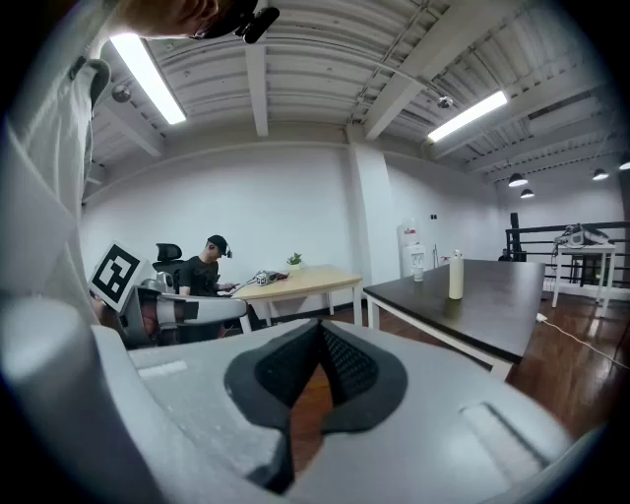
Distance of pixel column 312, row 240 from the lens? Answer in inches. Around 80.2 inches
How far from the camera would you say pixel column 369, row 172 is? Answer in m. Around 1.968 meters
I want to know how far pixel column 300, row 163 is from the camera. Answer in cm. Around 195.2 centimeters
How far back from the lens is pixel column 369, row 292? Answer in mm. Around 815 millimeters
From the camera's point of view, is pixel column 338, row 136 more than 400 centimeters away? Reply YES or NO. NO
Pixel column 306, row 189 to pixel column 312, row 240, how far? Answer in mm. Around 724 millimeters
